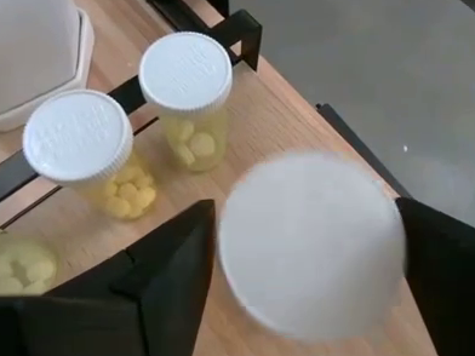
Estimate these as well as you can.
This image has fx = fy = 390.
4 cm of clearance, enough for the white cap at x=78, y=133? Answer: yes
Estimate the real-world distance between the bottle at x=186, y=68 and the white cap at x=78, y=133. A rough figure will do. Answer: around 3 cm
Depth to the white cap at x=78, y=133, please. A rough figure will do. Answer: around 10 cm
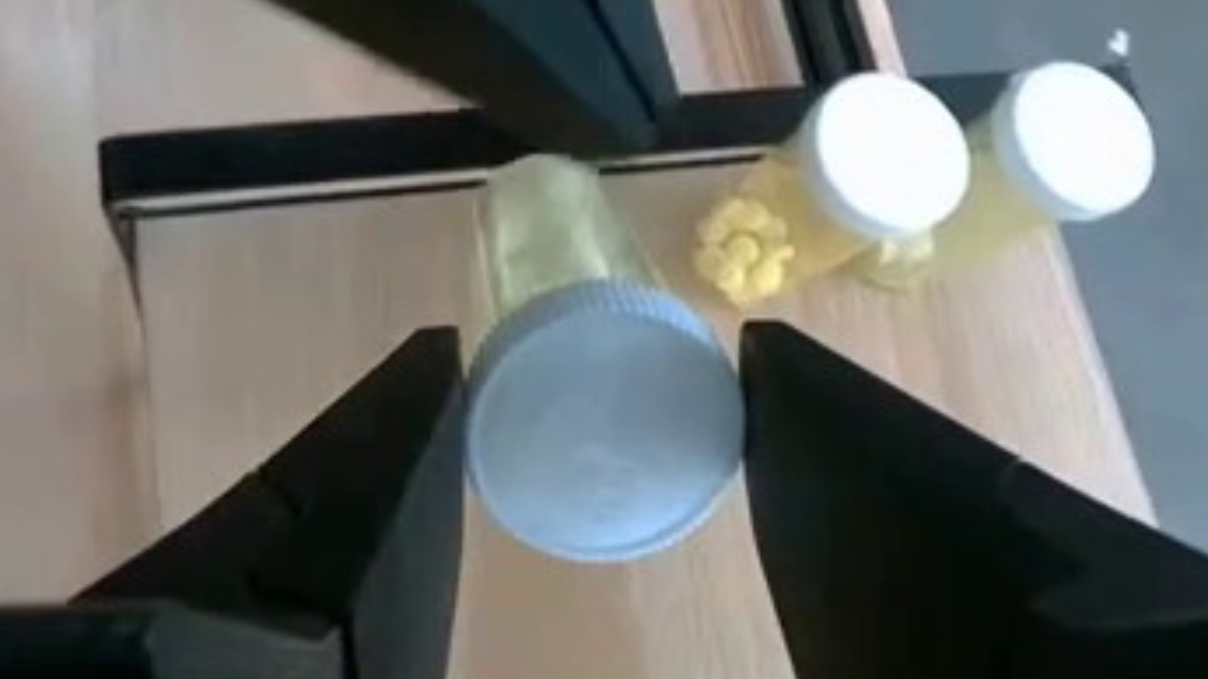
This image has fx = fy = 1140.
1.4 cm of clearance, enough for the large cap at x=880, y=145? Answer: no
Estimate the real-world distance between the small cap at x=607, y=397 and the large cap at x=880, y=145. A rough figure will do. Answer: around 10 cm
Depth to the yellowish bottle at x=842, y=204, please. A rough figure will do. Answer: around 18 cm
